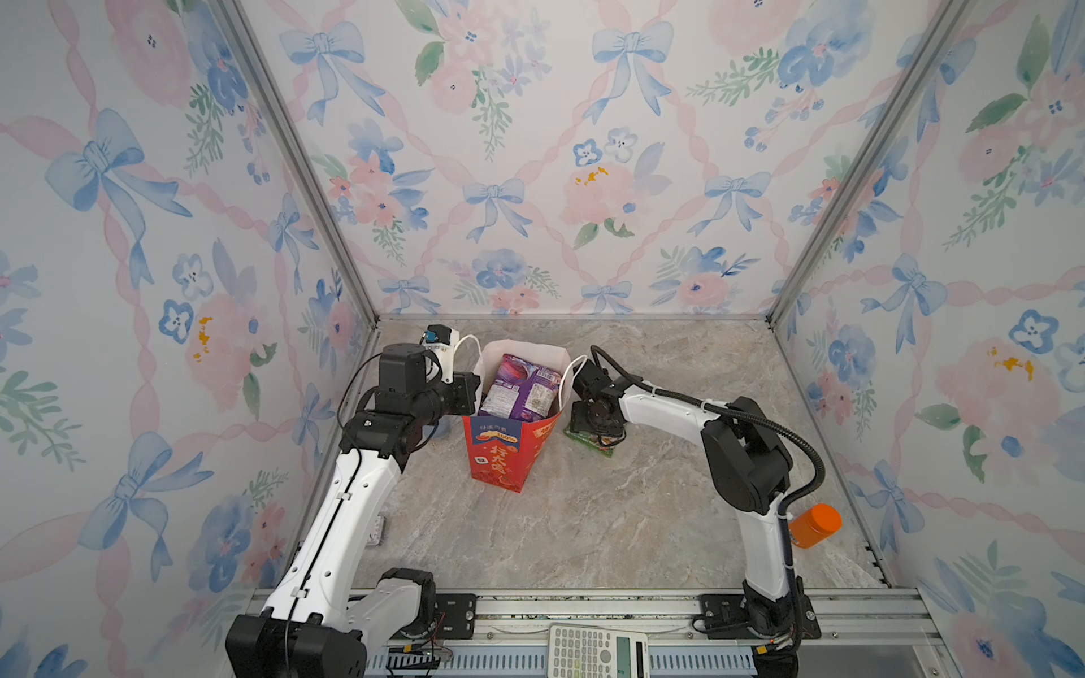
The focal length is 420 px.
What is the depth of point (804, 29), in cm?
74.4
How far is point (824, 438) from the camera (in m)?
1.040
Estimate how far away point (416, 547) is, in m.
0.833
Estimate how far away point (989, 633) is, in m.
0.666
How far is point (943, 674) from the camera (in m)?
0.710
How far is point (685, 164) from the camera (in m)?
0.934
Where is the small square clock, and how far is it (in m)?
(376, 535), 0.820 m
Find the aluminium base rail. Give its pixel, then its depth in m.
(497, 635), 0.741 m
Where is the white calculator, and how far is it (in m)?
(573, 652), 0.711 m
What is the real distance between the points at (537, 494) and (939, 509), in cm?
72.1
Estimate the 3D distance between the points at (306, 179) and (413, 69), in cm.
33.4
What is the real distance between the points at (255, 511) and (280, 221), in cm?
56.6
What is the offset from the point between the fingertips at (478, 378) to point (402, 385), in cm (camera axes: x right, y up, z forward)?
-6.4, -0.1, -21.6
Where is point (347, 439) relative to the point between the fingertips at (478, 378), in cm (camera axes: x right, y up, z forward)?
-11.5, -6.4, -26.2
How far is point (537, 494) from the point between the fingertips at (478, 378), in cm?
30.4
